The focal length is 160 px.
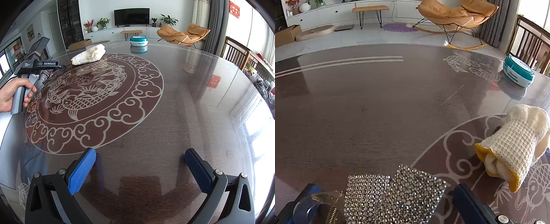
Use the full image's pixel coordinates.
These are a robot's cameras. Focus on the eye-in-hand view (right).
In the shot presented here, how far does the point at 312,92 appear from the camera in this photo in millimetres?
175

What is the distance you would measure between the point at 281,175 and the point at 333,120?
77 millimetres

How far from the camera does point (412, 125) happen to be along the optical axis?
0.154 m

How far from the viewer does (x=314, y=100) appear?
164 millimetres

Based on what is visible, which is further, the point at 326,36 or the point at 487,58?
the point at 326,36

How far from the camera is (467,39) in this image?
2015 millimetres

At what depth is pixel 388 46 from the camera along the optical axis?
284mm

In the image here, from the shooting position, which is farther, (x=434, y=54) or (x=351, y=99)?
(x=434, y=54)

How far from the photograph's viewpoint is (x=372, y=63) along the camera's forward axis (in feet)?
0.758

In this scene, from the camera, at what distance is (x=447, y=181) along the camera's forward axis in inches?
4.63

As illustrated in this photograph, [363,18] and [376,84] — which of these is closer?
[376,84]

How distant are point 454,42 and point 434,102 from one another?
6.220 feet

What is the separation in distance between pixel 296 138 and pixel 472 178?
17.2cm

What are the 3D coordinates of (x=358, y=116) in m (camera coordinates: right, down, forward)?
(-0.054, 0.003, 0.154)

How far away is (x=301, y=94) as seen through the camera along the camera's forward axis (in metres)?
0.171

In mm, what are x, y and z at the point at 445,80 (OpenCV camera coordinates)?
(47, -46, 219)

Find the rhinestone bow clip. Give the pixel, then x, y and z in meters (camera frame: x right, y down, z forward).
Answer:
(390, 213), at (-0.007, 0.037, 0.048)

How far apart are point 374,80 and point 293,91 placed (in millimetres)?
118
